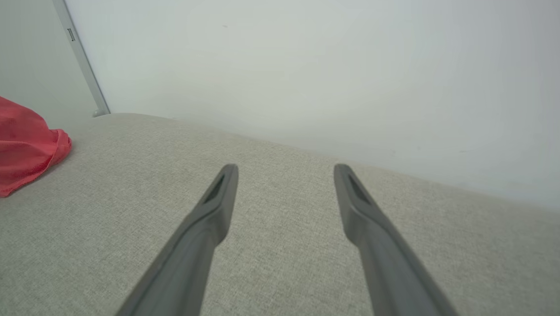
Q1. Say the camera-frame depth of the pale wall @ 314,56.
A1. 446 mm.

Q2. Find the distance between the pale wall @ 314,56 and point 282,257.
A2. 369 mm.

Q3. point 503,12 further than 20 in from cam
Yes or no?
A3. No.

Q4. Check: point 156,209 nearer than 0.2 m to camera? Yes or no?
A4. No.

